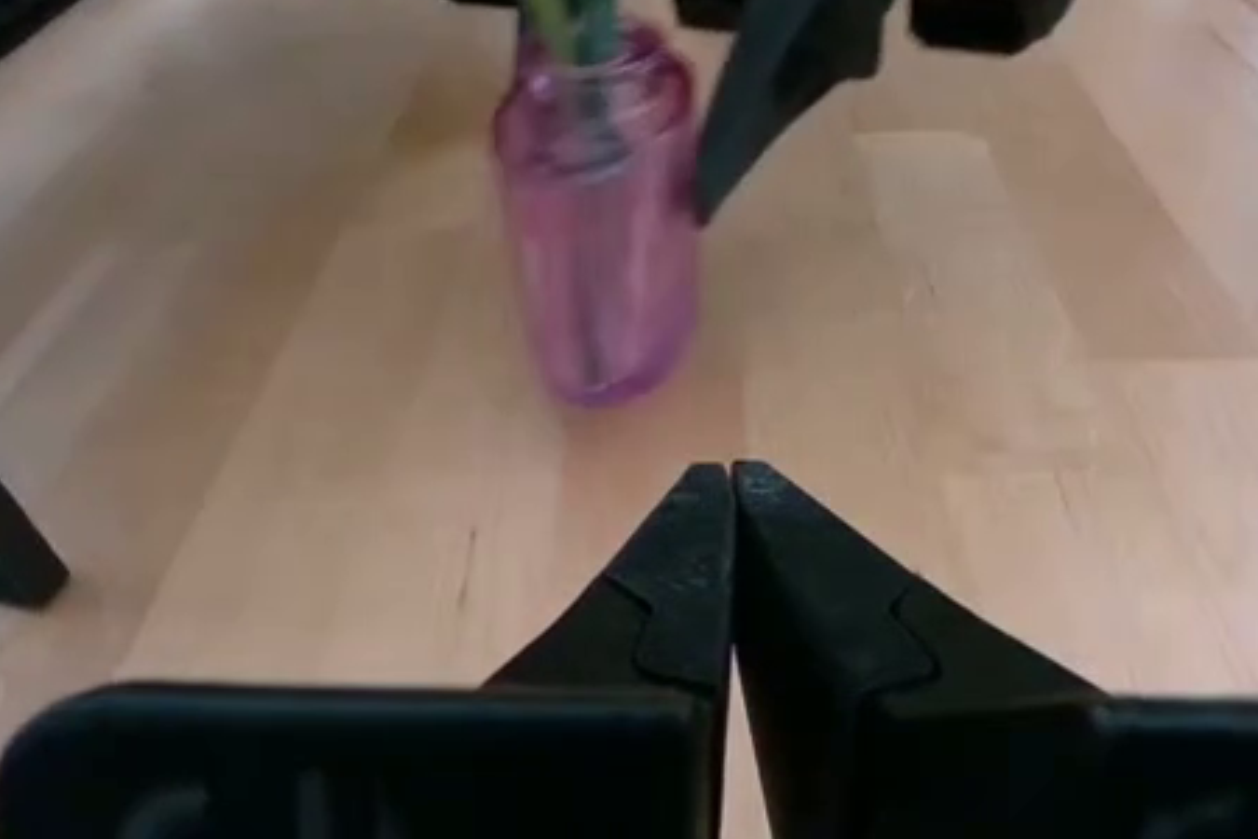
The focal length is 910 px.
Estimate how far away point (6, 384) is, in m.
0.279
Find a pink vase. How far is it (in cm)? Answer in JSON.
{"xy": [596, 132], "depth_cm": 20.1}
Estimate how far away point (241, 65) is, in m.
0.447
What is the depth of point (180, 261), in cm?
32.2
